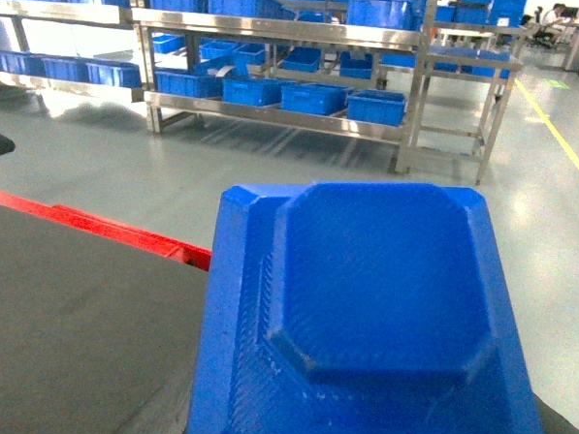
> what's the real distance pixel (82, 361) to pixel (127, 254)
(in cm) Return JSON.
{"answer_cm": 15.2}
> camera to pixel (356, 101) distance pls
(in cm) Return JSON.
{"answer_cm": 248.3}
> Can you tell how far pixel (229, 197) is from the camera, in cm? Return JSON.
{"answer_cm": 7.7}
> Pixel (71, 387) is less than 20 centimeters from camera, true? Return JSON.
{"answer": false}
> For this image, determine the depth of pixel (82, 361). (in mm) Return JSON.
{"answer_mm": 329}
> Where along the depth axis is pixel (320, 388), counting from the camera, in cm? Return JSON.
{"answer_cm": 6.2}
